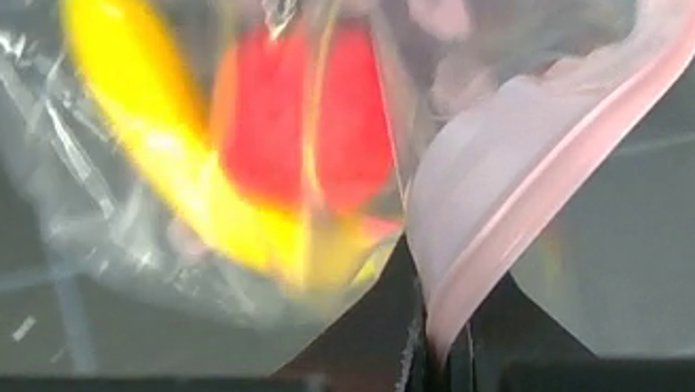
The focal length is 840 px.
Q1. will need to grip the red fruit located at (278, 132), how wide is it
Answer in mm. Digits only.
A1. 64

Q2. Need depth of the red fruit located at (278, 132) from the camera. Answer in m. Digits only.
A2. 0.304

